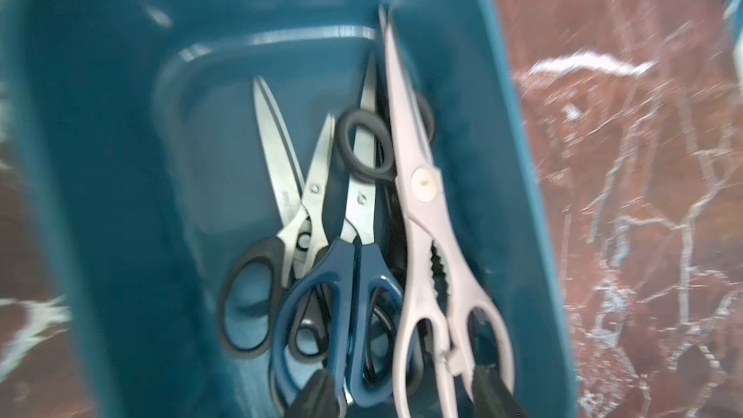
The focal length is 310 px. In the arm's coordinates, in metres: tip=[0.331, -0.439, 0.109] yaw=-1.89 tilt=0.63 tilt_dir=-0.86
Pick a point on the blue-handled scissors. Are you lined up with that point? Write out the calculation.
Blue-handled scissors: pixel (355, 274)
Where the gripper would land if it went straight down: (362, 326)
Gap right in the image ~ -0.002 m
Gap up in the image ~ 0.022 m
Image right, in the arm's axes = (cos(yaw), sin(yaw)) = (cos(-1.89), sin(-1.89)) = (-0.314, -0.949)
Image up, in the arm's axes = (-sin(yaw), cos(yaw)) = (0.949, -0.314)
Move = gap right * image right + gap up * image up = -0.002 * (-0.314, -0.949) + 0.022 * (0.949, -0.314) = (0.022, -0.005) m
New position = tip + move = (0.331, -0.439) + (0.022, -0.005) = (0.353, -0.444) m
Distance to move = sqrt(0.022**2 + (-0.005)**2) = 0.023 m
Lined up (within 0.02 m)? 0.023 >= 0.02, so no
